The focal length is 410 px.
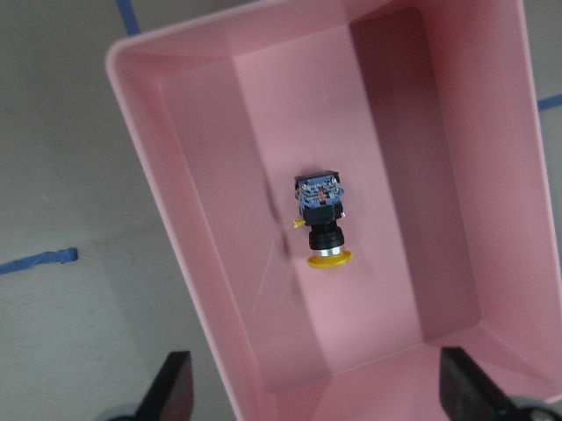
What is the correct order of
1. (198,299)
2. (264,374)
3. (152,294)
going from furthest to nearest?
1. (264,374)
2. (152,294)
3. (198,299)

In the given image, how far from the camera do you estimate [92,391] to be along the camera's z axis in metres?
0.359

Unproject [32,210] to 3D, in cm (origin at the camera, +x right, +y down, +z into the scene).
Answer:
(-19.7, -0.1, 32.0)

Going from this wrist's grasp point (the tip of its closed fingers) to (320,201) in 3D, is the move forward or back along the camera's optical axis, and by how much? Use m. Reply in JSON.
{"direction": "forward", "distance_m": 0.155}

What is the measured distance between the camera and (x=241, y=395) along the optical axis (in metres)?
0.280

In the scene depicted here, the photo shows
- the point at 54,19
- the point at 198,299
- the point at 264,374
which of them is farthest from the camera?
the point at 264,374

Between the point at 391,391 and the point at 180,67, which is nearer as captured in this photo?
the point at 180,67

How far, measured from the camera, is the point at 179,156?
1.035ft

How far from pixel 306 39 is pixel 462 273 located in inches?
9.78

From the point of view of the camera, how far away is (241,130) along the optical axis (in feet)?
1.058

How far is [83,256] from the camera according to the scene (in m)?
0.333

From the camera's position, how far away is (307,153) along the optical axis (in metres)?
0.334

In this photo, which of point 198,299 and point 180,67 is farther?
point 180,67

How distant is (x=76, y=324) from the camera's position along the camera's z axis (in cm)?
34.5

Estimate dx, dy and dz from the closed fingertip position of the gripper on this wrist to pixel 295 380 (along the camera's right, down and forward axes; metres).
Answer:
(0.000, 0.097, 0.215)

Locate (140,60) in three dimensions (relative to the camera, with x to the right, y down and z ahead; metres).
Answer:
(-0.087, -0.092, 0.249)

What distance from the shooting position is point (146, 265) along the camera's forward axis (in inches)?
13.35

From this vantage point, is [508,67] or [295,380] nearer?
[508,67]

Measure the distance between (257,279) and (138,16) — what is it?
0.225 metres

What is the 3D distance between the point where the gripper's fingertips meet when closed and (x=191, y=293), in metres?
0.106

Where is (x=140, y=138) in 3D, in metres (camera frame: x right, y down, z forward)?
(-0.079, -0.041, 0.227)

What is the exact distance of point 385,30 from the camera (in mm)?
321

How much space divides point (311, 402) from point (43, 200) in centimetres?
28.0

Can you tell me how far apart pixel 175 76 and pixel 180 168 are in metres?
0.070

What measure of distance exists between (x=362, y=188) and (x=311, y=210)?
0.191 ft

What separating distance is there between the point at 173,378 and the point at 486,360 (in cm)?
32.0

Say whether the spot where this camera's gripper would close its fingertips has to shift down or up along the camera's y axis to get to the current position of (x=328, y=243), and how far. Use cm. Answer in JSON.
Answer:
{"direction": "up", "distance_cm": 3.3}
